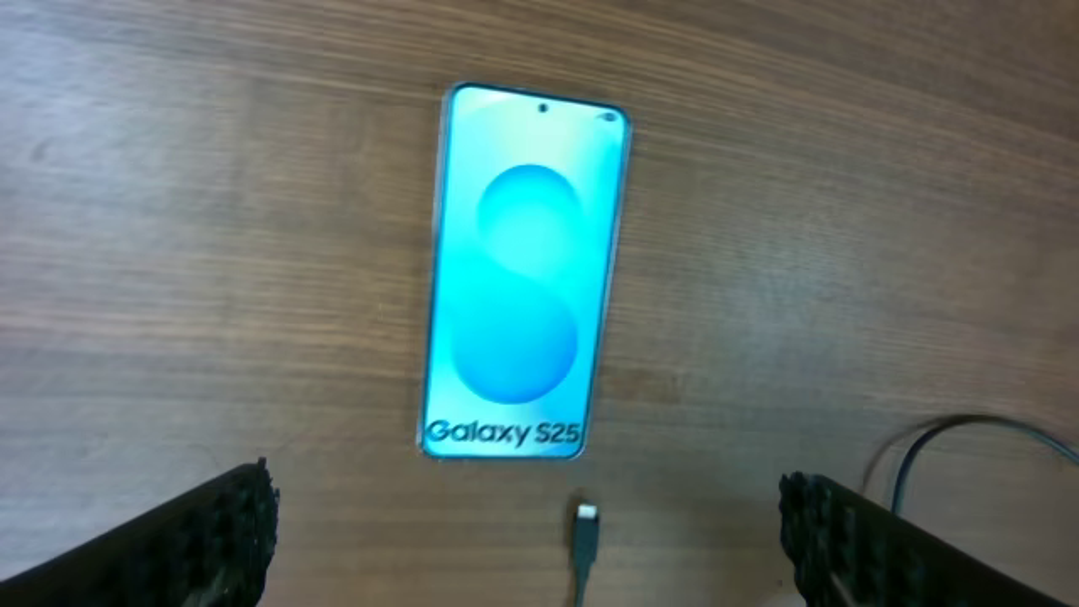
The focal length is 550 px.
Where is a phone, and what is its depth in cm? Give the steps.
Pixel: (533, 145)
Opposite edges: (506, 457), (539, 94)
Apparent size = sqrt((539 - 506)^2 + (457 - 94)^2) = 364 px
Actual size: about 14.4 cm
Depth = focal length * actual size / apparent size = 550 * 14.4 / 364 = 21.8 cm
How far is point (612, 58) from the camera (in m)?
0.212
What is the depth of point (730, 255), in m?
0.241
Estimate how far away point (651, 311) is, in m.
0.238
